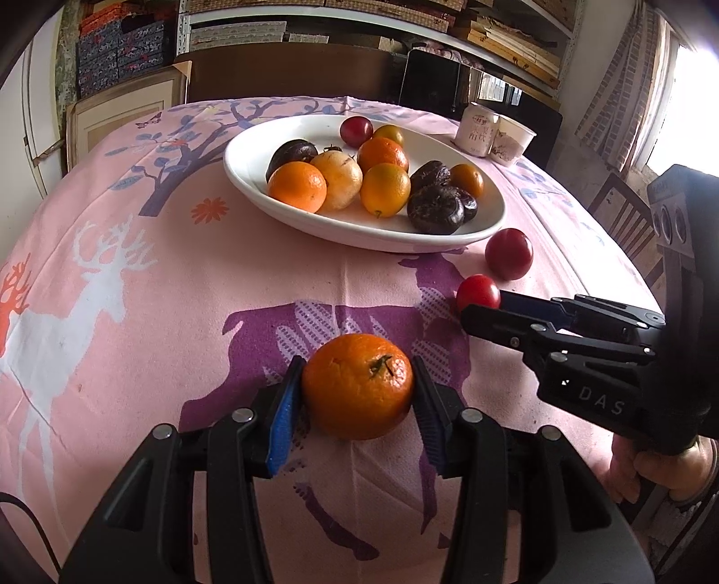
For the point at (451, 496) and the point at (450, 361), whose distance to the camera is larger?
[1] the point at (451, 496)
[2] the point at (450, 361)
2

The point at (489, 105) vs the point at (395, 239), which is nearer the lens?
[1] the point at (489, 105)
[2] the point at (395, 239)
2

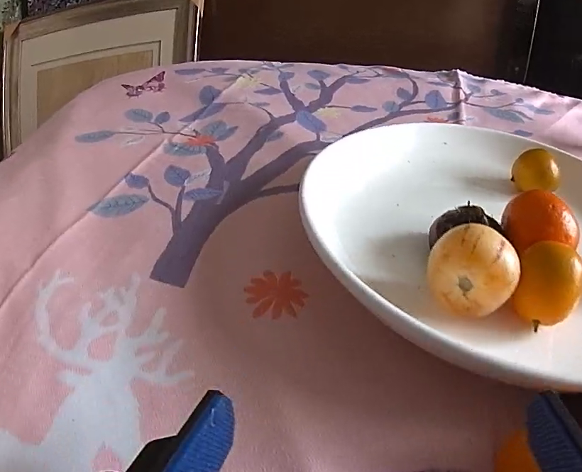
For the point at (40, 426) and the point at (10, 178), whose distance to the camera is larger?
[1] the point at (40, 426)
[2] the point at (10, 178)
2

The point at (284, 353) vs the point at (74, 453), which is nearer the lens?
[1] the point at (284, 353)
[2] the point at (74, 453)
2

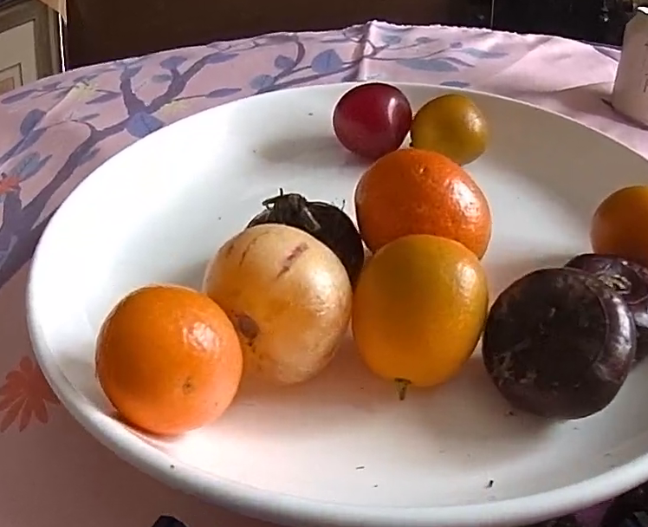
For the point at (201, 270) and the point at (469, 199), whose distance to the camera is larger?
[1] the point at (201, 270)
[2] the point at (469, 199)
1

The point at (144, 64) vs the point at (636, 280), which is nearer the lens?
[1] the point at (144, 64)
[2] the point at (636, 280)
2

